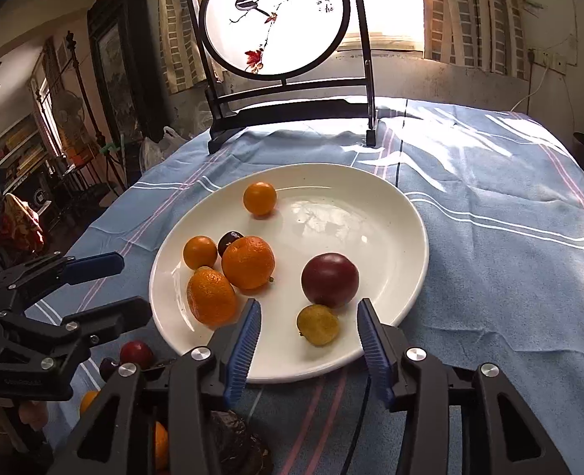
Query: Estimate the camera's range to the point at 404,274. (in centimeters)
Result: The depth is 17.9 cm.
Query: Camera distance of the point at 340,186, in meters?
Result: Approximately 0.286 m.
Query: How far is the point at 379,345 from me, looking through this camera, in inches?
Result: 3.3 in.
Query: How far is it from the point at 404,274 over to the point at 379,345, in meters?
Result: My estimate is 0.110 m.
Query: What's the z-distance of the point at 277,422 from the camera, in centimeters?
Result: About 13.9 cm from the camera.
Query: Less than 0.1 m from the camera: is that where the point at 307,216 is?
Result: no
